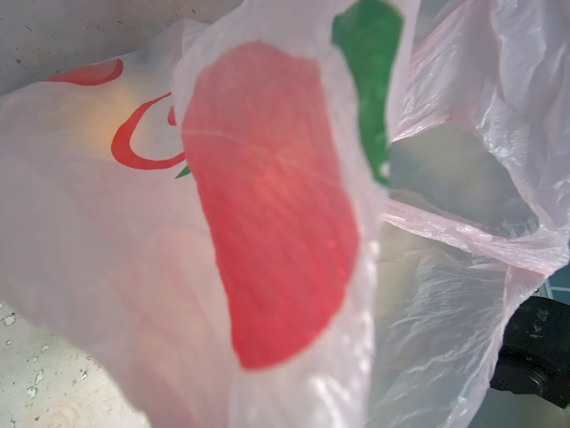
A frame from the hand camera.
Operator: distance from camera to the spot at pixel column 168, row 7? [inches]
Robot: about 10.6 inches
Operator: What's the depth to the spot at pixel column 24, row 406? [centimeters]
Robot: about 17.9 centimeters
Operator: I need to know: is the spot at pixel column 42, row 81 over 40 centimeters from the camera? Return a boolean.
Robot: false
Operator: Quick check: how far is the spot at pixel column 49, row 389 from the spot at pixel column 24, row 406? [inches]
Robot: about 0.7 inches
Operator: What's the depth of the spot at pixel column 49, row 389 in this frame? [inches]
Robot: about 7.5 inches
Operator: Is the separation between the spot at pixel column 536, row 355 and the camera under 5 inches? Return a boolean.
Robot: false
